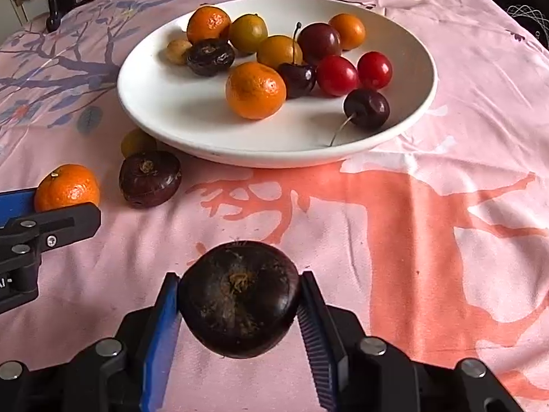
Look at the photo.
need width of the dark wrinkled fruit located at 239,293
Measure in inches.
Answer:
About 1.6 inches, judging by the image.
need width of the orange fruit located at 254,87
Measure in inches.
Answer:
About 1.6 inches, judging by the image.
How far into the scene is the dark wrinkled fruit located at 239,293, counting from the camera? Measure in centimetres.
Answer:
Roughly 10.6 centimetres.
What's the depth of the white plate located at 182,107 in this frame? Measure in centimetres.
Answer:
The white plate located at 182,107 sits about 26.0 centimetres away.
